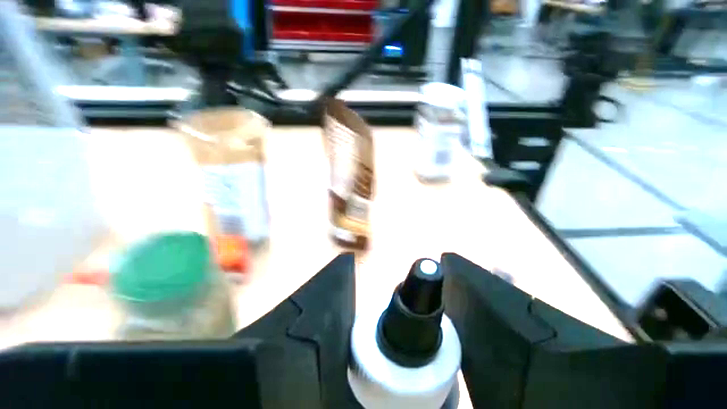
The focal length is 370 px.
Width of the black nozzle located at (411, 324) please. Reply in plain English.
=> My estimate is 0.5 in.
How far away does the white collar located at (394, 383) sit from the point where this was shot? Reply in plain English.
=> Roughly 3.1 in from the viewpoint.
